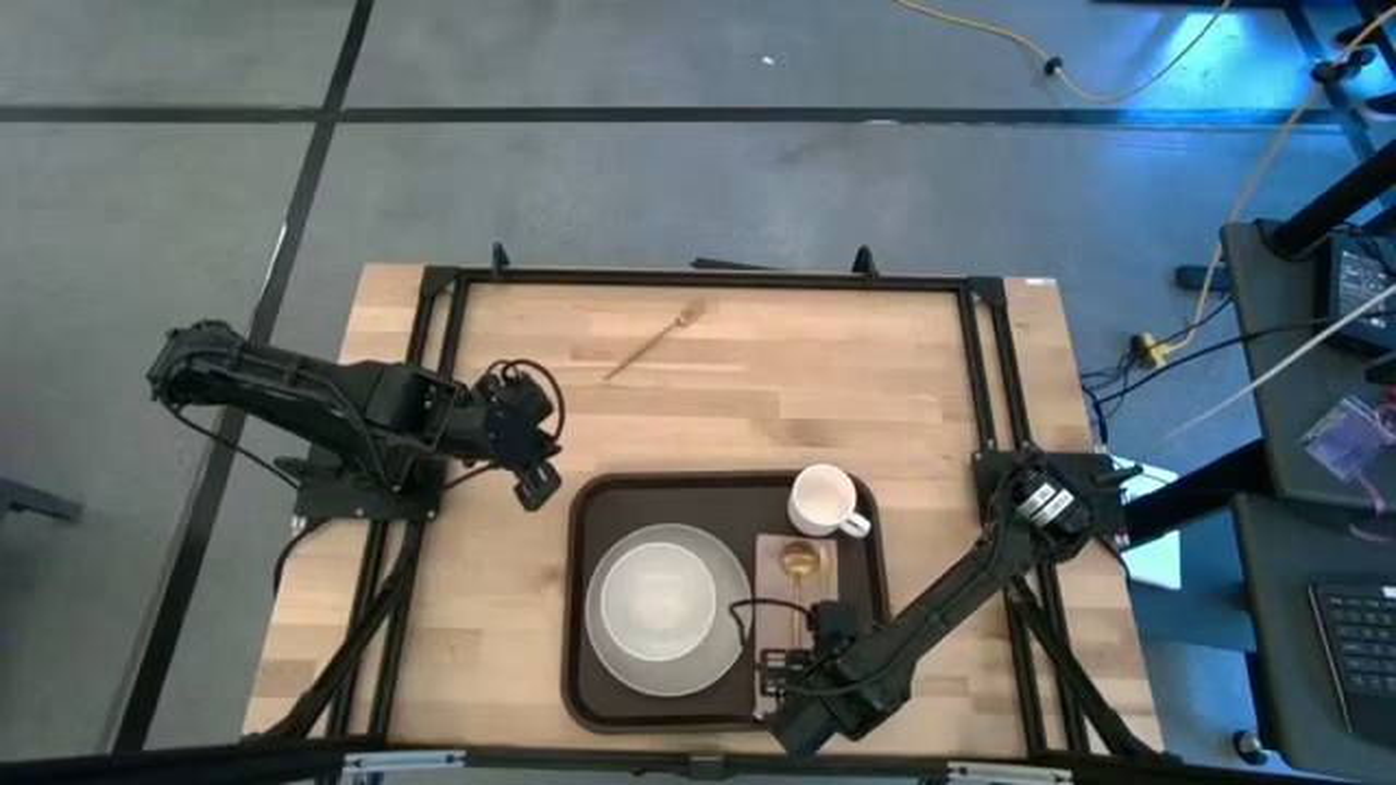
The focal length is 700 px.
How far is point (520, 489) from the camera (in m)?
0.794
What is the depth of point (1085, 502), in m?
0.668
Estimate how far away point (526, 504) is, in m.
0.787
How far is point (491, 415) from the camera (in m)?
0.681
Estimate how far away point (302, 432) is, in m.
0.831
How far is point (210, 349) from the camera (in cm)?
67.7
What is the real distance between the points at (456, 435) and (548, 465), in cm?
12.7
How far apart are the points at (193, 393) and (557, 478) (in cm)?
37.9
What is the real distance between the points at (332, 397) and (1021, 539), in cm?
66.6
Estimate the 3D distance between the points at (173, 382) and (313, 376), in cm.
14.9
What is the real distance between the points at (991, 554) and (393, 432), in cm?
58.1
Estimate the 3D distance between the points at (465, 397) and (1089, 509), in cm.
70.0
